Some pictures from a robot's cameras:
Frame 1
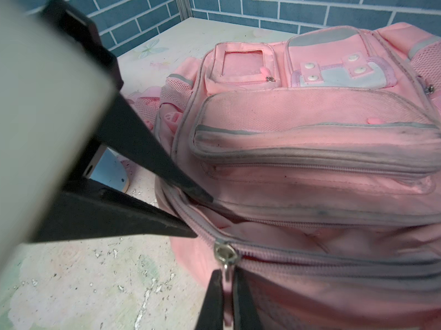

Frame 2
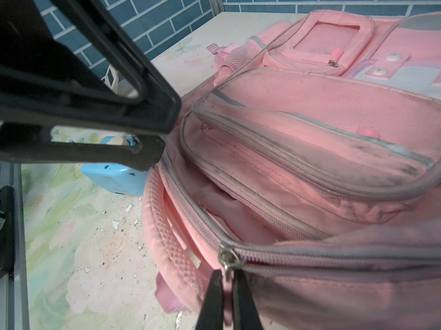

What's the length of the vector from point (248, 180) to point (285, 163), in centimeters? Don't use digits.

three centimetres

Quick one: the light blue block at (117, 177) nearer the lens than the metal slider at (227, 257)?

no

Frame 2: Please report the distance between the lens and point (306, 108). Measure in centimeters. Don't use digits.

eighteen centimetres

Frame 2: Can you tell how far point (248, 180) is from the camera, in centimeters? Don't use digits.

fifteen centimetres

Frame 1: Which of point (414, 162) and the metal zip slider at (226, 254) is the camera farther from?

point (414, 162)

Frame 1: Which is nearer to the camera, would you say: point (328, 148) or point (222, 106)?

point (328, 148)

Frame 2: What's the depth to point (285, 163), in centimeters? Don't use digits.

thirteen centimetres

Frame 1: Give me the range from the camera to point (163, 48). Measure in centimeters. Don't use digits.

fifty-five centimetres

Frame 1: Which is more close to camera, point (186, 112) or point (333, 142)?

point (333, 142)

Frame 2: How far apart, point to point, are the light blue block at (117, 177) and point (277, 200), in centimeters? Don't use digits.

nineteen centimetres

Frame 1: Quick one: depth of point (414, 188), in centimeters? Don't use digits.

twelve centimetres

